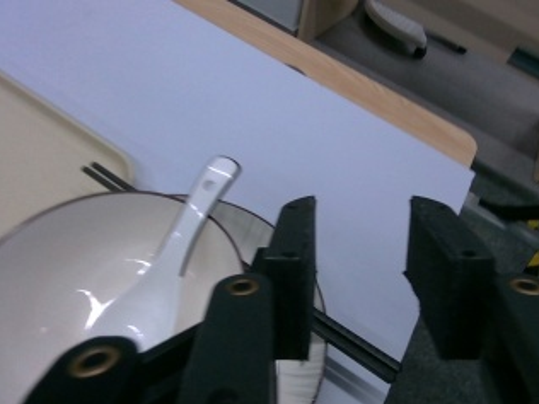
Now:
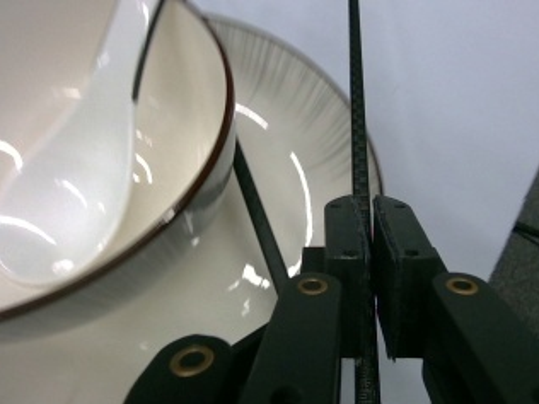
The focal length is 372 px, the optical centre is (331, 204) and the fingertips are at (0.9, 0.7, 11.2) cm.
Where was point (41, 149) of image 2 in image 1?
[116, 303]
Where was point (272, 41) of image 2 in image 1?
[254, 215]
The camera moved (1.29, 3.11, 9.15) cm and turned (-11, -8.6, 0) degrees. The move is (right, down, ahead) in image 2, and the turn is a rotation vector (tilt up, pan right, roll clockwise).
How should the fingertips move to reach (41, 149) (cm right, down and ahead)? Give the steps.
Same point in image 1: (116, 303)
Lens distortion: small
Without the rotation = (116, 303) rotated by (11, 8.6, 0) degrees = (190, 225)
Shift in x = 190 - 41 = 149 px
Pixels from centre = 190 - 331 = -141 px
Depth = (focal length · move right - pixels from centre · move ahead) / shift = (372 · 1.29 - (-141) · 9.15) / 149 = (479.88 - (-1290.15)) / 149 = 1770.03 / 149 = 11.9 cm
Right of the camera = (x - centre x) · depth / focal length = (41 - 331) · 11.9 / 372 = -9.3 cm
Down from the camera = (y - centre y) · depth / focal length = (149 - 204) · 11.9 / 372 = -1.8 cm
From the fingertips = (right, down, depth) - fingertips = (-9.3, -1.8, 11.9) - (0.9, 0.7, 11.2) = (-10.2, -2.5, 0.7) cm
If I closed now, would that point be between the fingertips? no
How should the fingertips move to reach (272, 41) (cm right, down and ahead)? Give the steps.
Same point in image 1: (254, 215)
Lens distortion: small
Without the rotation = (254, 215) rotated by (11, 8.6, 0) degrees = (310, 143)
Shift in y = 143 - 41 = 102 px
Pixels from centre = 143 - 204 = -61 px
Depth = (focal length · move down - pixels from centre · move ahead) / shift = (372 · 3.11 - (-61) · 9.15) / 102 = (1156.92 - (-558.15)) / 102 = 1715.07 / 102 = 16.8 cm
Right of the camera = (x - centre x) · depth / focal length = (272 - 331) · 16.8 / 372 = -2.7 cm
Down from the camera = (y - centre y) · depth / focal length = (41 - 204) · 16.8 / 372 = -7.4 cm
From the fingertips = (right, down, depth) - fingertips = (-2.7, -7.4, 16.8) - (0.9, 0.7, 11.2) = (-3.6, -8.1, 5.6) cm
If I closed now, would that point be between the fingertips? no
